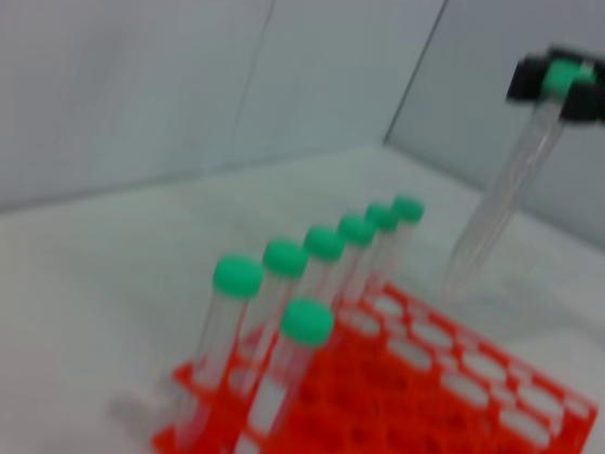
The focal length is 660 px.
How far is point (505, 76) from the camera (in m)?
0.881
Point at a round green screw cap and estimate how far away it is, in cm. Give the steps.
Pixel: (308, 320)
Opposite edges: (285, 310), (330, 333)
Apparent size = √((330 − 285)² + (333 − 310)²) = 51 px
True size ≈ 2.0 cm
Depth = focal length × true size / apparent size = 660 × 2.0 / 51 = 25.9 cm
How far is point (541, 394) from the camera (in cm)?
46.6
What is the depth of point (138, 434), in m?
0.320
